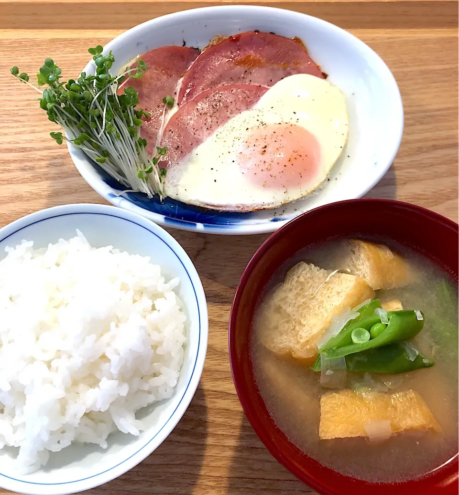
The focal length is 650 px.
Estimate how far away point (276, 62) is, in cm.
39.9
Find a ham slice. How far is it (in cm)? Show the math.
Pixel: (246, 63)
Endpoints: (184, 76), (306, 51)
Span in the image = √((306 - 184)² + (76 - 51)²) = 125 px
True span ≈ 7.6 cm
Distance from the camera = focal length · true span / span in the image = 650 · 7.6 / 125 = 39.5 cm
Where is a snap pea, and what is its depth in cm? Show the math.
Pixel: (388, 336)
Endpoints: (326, 358), (423, 317)
Span in the image = √((423 - 326)² + (358 - 317)²) = 105 px
True span ≈ 4.6 cm
Distance from the camera = focal length · true span / span in the image = 650 · 4.6 / 105 = 28.5 cm
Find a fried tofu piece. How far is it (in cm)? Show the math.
Pixel: (372, 410)
Endpoints: (321, 415), (430, 411)
Span in the image = √((430 - 321)² + (415 - 411)²) = 109 px
True span ≈ 4.8 cm
Distance from the camera = focal length · true span / span in the image = 650 · 4.8 / 109 = 28.6 cm
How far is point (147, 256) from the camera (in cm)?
32.6
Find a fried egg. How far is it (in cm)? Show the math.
Pixel: (266, 149)
Endpoints: (180, 200), (345, 103)
Span in the image = √((345 - 180)² + (200 - 103)²) = 191 px
True span ≈ 11.0 cm
Distance from the camera = focal length · true span / span in the image = 650 · 11.0 / 191 = 37.4 cm
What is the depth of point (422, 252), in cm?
31.2
